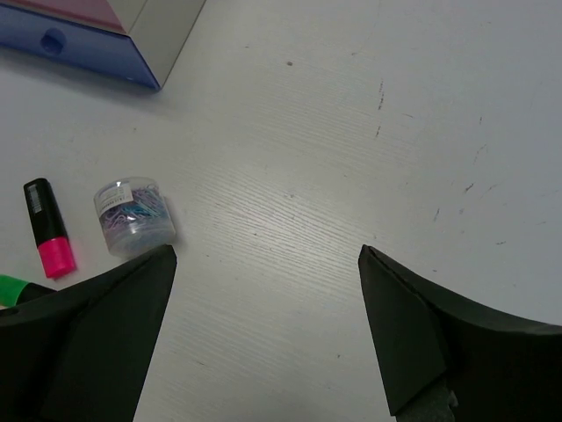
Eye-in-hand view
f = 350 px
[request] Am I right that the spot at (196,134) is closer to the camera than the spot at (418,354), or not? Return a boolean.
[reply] false
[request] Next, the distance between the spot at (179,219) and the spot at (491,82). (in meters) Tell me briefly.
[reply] Somewhere around 0.365 meters.
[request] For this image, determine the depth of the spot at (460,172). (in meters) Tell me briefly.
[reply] I'd estimate 0.346 meters.
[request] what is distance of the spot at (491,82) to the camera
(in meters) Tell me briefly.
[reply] Maybe 0.372 meters.
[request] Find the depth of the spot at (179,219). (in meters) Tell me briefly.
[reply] Close to 0.345 meters.
